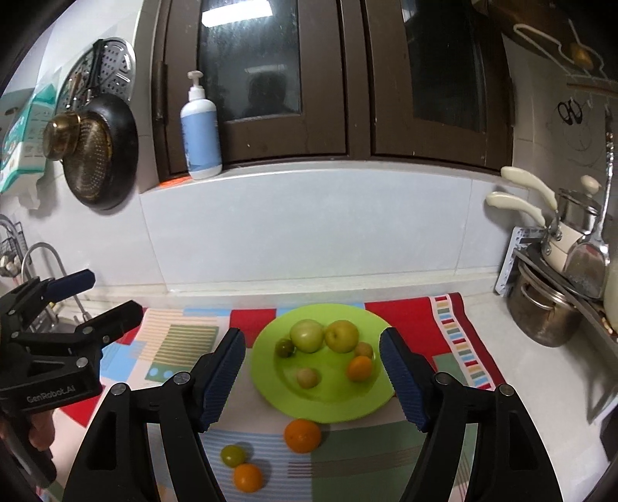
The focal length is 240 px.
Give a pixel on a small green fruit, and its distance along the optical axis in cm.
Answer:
(233,455), 18.1 cm

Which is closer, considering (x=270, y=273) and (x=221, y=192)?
(x=221, y=192)

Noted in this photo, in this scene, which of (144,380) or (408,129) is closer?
(144,380)

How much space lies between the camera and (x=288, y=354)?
321mm

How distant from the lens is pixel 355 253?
1.299ft

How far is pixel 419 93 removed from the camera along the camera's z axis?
316 millimetres

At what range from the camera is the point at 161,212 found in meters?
0.343

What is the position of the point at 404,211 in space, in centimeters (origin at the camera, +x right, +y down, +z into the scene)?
(15.0, -8.8, 36.1)

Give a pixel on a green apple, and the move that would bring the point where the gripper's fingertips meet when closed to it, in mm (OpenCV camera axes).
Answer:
(306, 335), offset (-9, 60, 190)

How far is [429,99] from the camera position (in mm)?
321

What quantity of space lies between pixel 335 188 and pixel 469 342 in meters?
0.335

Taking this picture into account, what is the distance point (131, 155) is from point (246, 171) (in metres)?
0.206

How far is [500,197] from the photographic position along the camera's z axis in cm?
30.5

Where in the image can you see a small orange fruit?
(247, 477)

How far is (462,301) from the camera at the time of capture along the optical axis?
1.271 feet

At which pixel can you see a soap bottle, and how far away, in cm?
[201,131], 29.3 cm

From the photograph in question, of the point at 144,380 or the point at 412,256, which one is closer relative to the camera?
the point at 144,380

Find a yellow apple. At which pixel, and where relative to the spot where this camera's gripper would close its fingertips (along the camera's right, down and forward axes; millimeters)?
[342, 335], offset (39, 59, 183)

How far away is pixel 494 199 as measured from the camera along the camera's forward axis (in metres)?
0.314

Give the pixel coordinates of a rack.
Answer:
(591, 316)

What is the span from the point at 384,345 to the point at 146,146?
47.3cm

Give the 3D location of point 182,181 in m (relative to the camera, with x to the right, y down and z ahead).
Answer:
(-0.218, -0.141, 0.340)

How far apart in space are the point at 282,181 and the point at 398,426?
36.6 cm
